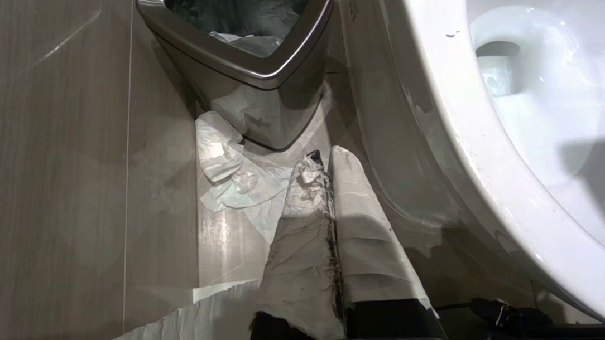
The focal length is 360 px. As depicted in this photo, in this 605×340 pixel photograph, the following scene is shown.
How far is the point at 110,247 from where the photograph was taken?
0.365 meters

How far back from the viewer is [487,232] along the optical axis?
317mm

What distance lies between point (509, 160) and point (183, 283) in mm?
485

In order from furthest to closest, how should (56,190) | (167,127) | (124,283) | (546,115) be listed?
(167,127) → (546,115) → (124,283) → (56,190)

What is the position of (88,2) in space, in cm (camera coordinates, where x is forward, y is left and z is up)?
(39.2, 23.4, 18.3)

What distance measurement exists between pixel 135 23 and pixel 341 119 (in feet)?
1.336

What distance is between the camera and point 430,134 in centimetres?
33.4

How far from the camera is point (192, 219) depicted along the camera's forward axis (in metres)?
0.644

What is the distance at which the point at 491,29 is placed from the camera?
48.0 cm

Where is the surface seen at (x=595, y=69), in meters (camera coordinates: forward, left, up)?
(0.466, -0.369, 0.126)

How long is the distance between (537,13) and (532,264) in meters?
0.357

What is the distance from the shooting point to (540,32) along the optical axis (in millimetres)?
488

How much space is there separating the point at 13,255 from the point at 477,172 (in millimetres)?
348

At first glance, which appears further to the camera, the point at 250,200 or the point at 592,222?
the point at 250,200

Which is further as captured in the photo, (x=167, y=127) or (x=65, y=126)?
(x=167, y=127)

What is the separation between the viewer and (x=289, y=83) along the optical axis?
0.499 meters

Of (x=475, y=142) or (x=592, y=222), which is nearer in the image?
(x=475, y=142)

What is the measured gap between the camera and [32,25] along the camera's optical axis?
29.5cm

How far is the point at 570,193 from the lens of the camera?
421 millimetres

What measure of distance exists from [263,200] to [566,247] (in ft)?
1.623

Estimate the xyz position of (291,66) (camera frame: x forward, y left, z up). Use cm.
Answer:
(46.9, 1.5, 13.3)

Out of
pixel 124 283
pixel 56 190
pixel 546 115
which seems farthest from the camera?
pixel 546 115

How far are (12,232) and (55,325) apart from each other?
0.084 m
